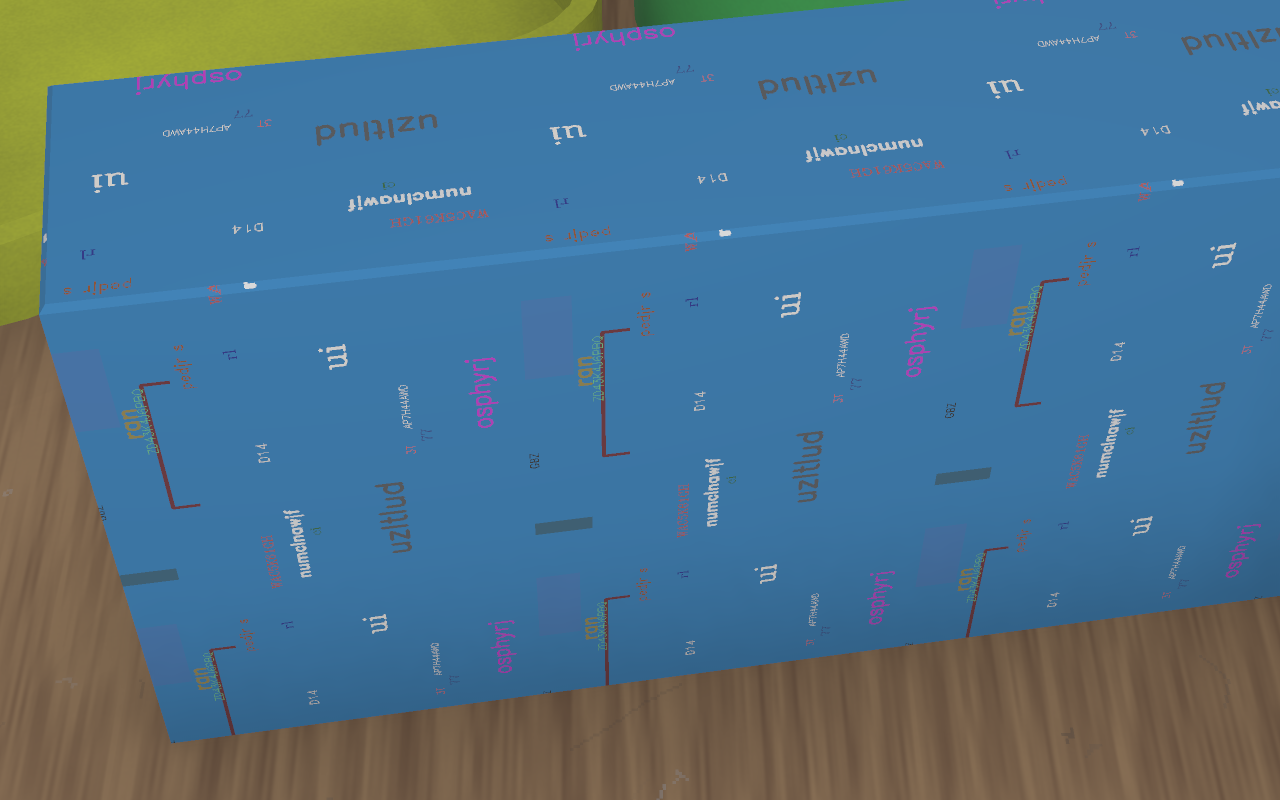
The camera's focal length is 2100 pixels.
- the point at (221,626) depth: 284 mm.
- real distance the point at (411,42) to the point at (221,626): 156 mm.
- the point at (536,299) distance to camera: 246 mm.
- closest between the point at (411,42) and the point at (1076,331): The point at (1076,331).
